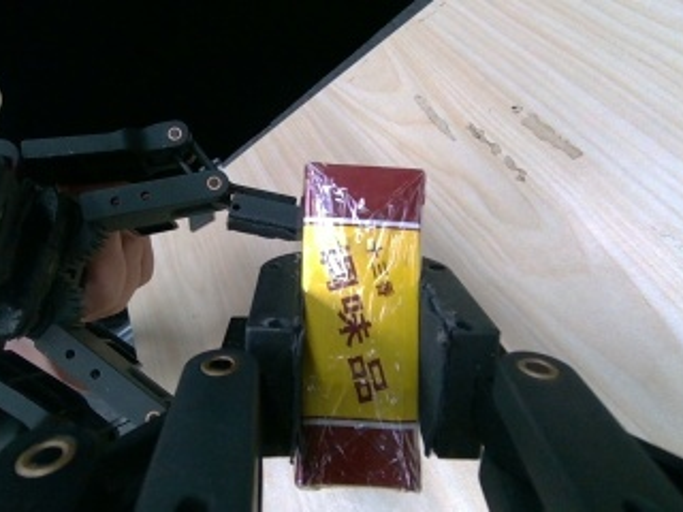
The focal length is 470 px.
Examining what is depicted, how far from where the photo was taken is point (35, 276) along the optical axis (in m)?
0.142

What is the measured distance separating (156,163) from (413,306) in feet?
0.382

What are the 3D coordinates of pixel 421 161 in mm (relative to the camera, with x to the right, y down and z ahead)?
(47, -57, 281)

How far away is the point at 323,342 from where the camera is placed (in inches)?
3.45

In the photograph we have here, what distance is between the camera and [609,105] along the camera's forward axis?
0.245 meters

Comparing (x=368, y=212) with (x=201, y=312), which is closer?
(x=368, y=212)

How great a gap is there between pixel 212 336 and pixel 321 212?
22.6 centimetres

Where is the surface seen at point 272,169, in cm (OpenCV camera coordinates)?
(-5.1, -6.3, 33.3)

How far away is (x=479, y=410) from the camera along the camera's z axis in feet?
0.253

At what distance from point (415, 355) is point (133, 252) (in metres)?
0.141

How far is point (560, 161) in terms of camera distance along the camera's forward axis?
0.244 metres

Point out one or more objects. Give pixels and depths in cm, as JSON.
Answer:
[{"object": "spice box", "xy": [361, 329], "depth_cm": 8.9}]

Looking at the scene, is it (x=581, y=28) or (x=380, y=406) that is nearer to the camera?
(x=380, y=406)

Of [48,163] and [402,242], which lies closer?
[402,242]

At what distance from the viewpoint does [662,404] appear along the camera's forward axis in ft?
0.614

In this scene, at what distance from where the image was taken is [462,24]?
31.2cm

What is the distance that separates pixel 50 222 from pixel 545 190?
22.1cm

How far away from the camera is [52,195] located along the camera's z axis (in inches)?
5.76
